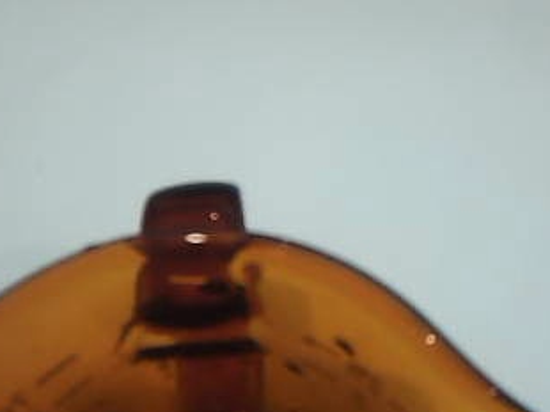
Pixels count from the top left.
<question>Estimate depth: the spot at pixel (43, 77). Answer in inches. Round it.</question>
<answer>7 inches</answer>
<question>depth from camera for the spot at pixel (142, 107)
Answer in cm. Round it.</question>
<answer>18 centimetres</answer>
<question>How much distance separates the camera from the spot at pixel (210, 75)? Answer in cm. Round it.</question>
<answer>19 centimetres</answer>
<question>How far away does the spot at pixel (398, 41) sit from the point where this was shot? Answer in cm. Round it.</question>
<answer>19 centimetres</answer>
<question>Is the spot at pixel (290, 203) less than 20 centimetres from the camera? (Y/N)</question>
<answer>Y</answer>
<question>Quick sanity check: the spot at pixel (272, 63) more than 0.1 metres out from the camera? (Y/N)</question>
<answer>Y</answer>
